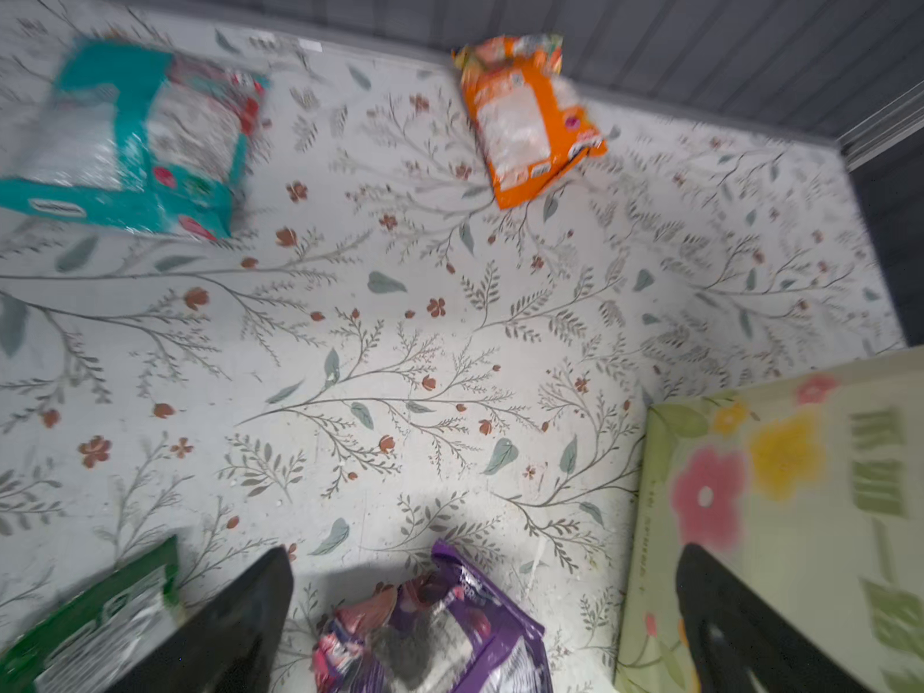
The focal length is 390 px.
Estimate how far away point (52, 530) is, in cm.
22.4
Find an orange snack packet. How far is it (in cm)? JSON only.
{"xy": [535, 131], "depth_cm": 36.4}
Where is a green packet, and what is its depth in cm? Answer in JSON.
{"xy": [103, 631], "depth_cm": 19.5}
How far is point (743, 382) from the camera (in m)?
0.403
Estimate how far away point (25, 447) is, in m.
0.229
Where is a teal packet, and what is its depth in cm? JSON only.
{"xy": [134, 155], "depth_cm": 25.3}
